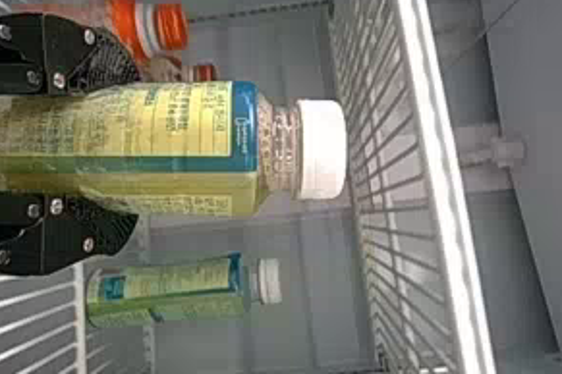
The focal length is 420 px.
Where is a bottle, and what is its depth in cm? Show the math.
Location: (207, 290)
Opposite edges: (88, 297), (279, 281)
Size in the image = √((279 − 88)² + (297 − 281)²) = 192 px
Real size ≈ 17.1 cm
Distance = focal length × real size ÷ size in the image = 420 × 17.1 ÷ 192 = 37.4 cm
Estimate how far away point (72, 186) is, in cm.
15.3
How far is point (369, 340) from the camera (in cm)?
52.2
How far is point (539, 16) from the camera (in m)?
0.43
